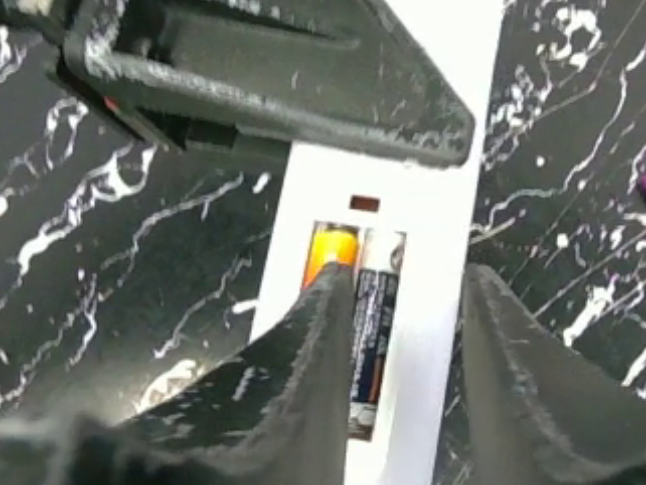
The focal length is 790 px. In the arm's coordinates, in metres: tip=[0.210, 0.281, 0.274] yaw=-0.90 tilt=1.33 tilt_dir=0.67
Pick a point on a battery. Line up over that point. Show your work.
Battery: pixel (383, 246)
Spot straight below the gripper: (412, 322)
Gap right in the image ≈ -0.006 m
Gap up in the image ≈ 0.016 m
Image right, in the arm's axes = (cos(yaw), sin(yaw)) = (cos(-0.90), sin(-0.90)) = (0.622, -0.783)
Image up, in the arm's axes = (-sin(yaw), cos(yaw)) = (0.783, 0.622)
Move = gap right · image right + gap up · image up = -0.006 · (0.622, -0.783) + 0.016 · (0.783, 0.622) = (0.009, 0.015) m
New position = tip + move = (0.210, 0.281) + (0.009, 0.015) = (0.219, 0.296) m
Length of the move = √(0.009² + 0.015²) = 0.017 m
Lined up before moving (within 0.02 m)? 0.017 < 0.02, so yes
